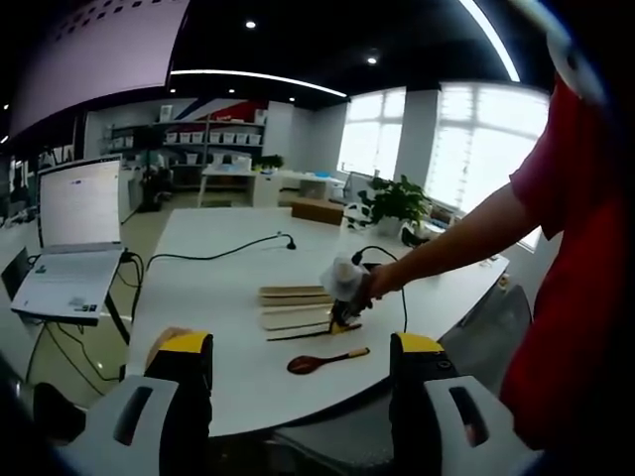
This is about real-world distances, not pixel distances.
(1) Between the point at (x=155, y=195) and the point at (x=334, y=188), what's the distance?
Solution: Roughly 3.6 meters
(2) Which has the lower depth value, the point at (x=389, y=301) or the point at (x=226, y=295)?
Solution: The point at (x=226, y=295)
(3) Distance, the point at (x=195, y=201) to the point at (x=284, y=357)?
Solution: Roughly 4.5 meters
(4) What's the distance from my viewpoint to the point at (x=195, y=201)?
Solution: Roughly 4.0 meters
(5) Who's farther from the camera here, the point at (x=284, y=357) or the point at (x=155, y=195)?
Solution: The point at (x=155, y=195)
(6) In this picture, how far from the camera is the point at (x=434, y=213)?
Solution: Roughly 1.8 meters
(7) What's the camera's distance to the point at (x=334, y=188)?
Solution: Roughly 3.5 meters
